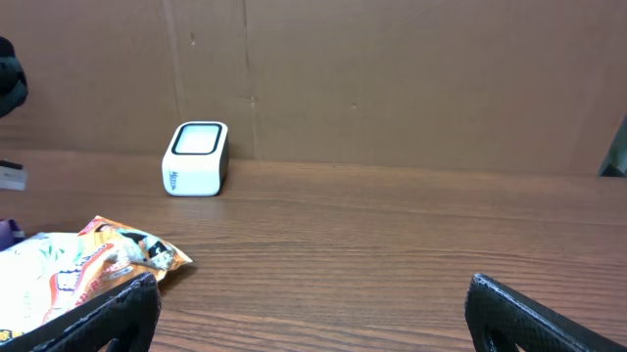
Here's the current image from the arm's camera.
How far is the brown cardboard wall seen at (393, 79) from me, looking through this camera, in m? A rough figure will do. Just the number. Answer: 0.56
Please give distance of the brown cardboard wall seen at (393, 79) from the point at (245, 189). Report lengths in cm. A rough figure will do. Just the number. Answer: 32
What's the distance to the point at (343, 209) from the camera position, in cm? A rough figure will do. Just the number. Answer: 48
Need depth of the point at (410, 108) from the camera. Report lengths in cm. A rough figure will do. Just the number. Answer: 58
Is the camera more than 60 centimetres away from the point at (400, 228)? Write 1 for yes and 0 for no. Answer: 0
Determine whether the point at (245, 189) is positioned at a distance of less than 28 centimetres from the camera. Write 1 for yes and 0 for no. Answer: 0
